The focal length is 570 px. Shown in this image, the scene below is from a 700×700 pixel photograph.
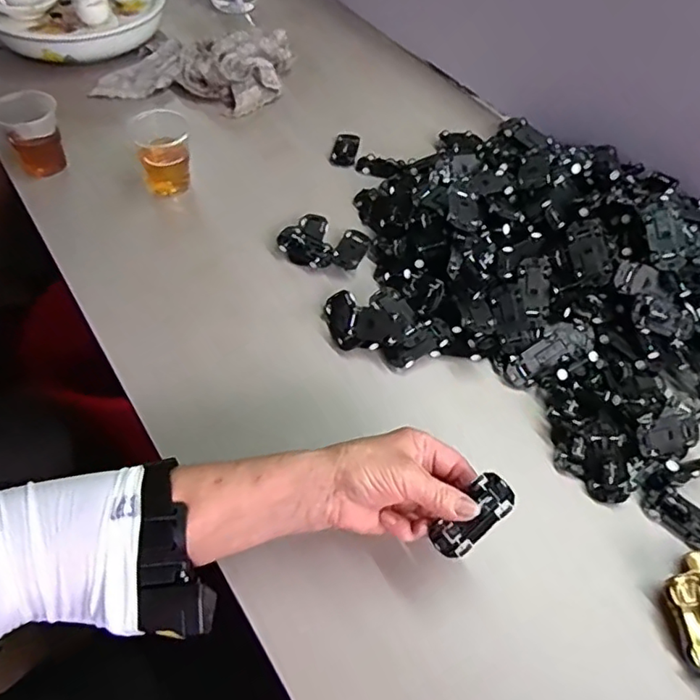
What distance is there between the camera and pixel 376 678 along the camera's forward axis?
0.38 m

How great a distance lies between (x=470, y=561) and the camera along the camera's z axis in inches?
17.01

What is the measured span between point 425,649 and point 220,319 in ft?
1.11

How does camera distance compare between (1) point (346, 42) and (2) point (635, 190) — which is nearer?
(2) point (635, 190)

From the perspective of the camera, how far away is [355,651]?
391 millimetres

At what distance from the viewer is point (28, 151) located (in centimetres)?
63.1

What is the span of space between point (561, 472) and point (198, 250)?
42.7cm

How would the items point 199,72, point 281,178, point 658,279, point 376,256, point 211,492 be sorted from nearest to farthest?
point 211,492 < point 658,279 < point 376,256 < point 281,178 < point 199,72

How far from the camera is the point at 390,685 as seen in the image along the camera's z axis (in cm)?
38.2

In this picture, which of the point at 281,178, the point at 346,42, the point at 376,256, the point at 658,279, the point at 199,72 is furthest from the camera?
the point at 346,42

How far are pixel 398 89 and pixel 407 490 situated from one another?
705 millimetres

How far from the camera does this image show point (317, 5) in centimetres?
96.0

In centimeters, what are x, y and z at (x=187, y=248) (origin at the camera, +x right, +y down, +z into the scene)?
(-17.9, -11.2, 62.2)

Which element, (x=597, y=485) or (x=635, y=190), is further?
(x=635, y=190)

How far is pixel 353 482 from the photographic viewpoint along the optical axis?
14.58 inches

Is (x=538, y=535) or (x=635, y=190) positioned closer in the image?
(x=538, y=535)

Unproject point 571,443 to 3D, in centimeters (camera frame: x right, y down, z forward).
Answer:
(18.8, 7.9, 48.0)

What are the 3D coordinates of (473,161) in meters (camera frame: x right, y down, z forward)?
(0.134, -0.204, 0.611)

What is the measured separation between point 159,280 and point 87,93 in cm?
35.0

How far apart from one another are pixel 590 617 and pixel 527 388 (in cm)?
19.4

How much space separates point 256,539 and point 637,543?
29.5 centimetres

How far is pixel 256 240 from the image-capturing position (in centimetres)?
61.8

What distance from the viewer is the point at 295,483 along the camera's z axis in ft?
1.25
